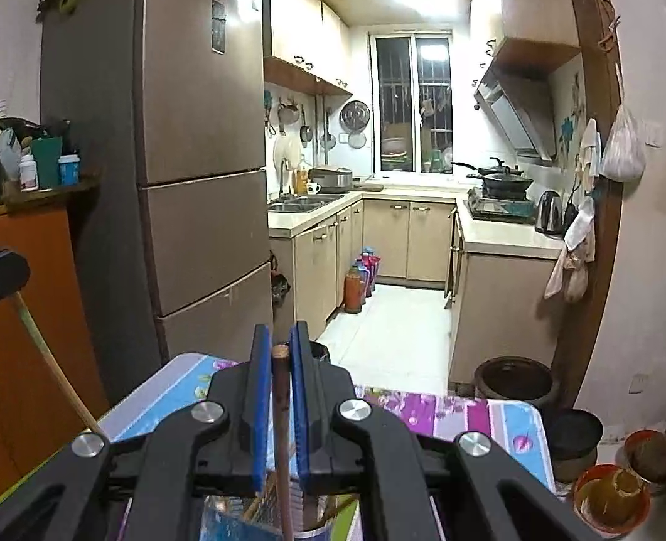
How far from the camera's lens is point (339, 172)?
2.97 metres

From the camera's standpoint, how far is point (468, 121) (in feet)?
10.22

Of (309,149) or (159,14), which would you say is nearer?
(159,14)

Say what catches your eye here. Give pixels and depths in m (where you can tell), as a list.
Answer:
- cup (242,538): 0.315 m
- dark brown chopstick (285,469)

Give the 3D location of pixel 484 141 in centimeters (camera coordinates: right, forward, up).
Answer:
(134.6, 304.9, 108.6)

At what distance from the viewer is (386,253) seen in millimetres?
3212

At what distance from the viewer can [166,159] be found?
865 mm

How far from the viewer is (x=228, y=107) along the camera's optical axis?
1062 millimetres

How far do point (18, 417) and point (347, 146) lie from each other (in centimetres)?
327.4

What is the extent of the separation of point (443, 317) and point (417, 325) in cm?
23.3

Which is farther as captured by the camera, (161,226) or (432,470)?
(161,226)

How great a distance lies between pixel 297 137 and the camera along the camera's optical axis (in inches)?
118.42

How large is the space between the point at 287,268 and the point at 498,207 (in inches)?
47.06

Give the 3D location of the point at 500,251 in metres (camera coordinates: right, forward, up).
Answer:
(0.714, 1.529, 0.071)

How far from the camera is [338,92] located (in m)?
3.09

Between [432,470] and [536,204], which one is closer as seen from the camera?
[432,470]

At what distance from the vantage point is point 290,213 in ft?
7.32

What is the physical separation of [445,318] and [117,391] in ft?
7.18
